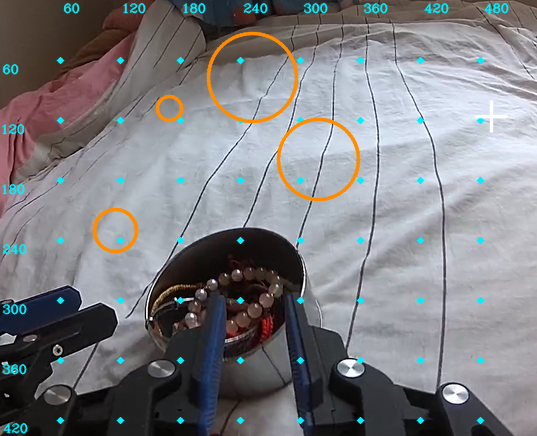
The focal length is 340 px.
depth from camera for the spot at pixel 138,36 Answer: ~625 mm
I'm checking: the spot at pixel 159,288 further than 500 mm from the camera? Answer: No
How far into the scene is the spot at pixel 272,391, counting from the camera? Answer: ~176 mm
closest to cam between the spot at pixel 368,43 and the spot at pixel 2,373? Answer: The spot at pixel 2,373
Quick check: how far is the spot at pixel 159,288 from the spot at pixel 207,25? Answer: ~806 mm
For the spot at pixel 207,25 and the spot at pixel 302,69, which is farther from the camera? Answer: The spot at pixel 207,25
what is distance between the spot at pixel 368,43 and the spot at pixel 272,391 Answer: ~614 mm
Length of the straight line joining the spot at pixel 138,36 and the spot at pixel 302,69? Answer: ~364 mm
